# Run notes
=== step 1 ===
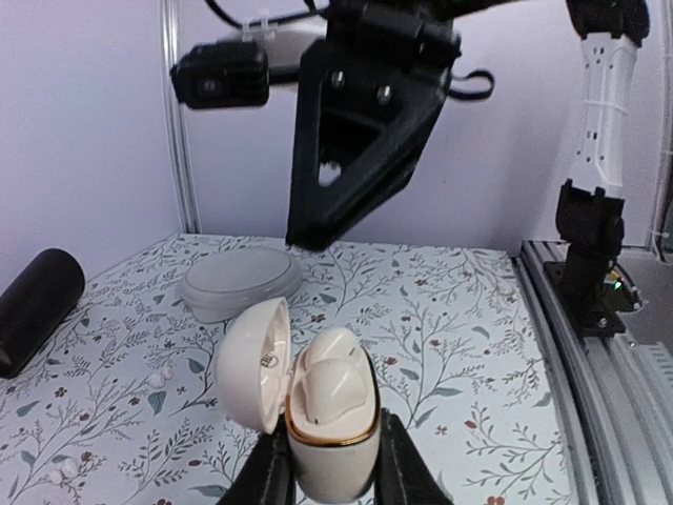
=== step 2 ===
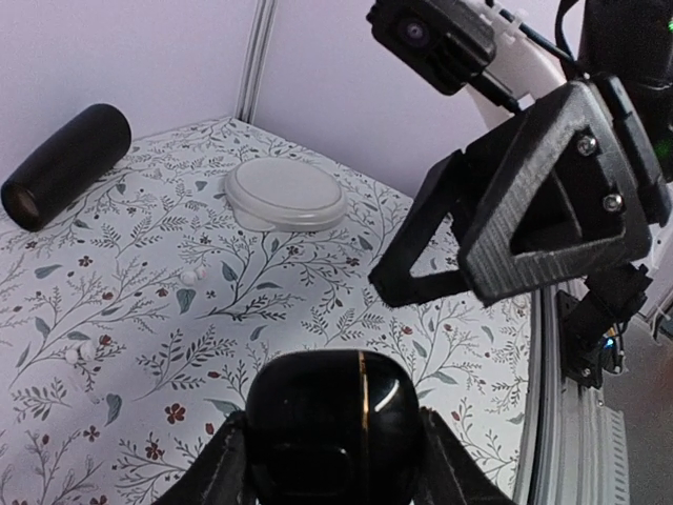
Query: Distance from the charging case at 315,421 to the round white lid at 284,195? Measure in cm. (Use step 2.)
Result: Roughly 42.3 centimeters.
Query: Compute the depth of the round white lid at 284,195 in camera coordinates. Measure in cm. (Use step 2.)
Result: Roughly 47.7 centimeters.
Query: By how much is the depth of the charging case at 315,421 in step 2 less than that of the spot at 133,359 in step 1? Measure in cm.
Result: 27.7 centimeters.
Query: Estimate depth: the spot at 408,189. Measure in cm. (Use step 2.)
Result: Roughly 70.4 centimeters.
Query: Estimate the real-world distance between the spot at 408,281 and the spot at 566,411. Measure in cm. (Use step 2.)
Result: Roughly 35.1 centimeters.
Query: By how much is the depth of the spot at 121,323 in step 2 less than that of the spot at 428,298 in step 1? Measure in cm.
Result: 17.2 centimeters.
